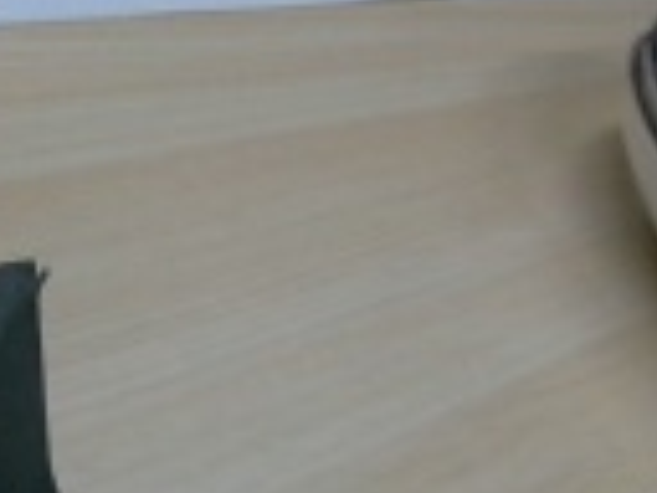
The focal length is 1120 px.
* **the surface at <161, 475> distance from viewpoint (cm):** 18.3
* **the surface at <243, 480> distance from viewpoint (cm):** 18.9
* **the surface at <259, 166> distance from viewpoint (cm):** 25.4
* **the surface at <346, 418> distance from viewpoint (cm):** 21.1
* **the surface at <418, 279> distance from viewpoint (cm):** 25.1
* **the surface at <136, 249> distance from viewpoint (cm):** 21.7
